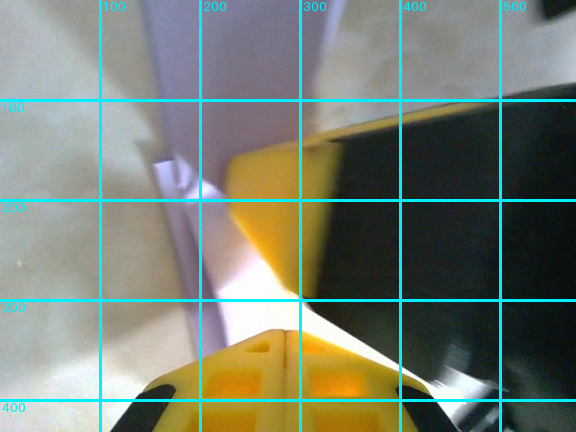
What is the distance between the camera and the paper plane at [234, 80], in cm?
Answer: 9.4
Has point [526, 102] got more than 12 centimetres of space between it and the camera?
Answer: no
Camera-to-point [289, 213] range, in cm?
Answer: 7.4
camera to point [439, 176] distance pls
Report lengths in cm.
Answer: 6.1
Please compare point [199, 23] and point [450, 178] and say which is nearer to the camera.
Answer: point [450, 178]
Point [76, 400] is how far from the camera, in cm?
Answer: 9.6
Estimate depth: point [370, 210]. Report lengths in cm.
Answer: 6.6
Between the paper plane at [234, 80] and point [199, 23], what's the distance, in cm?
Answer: 1.6
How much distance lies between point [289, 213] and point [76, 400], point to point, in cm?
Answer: 8.0
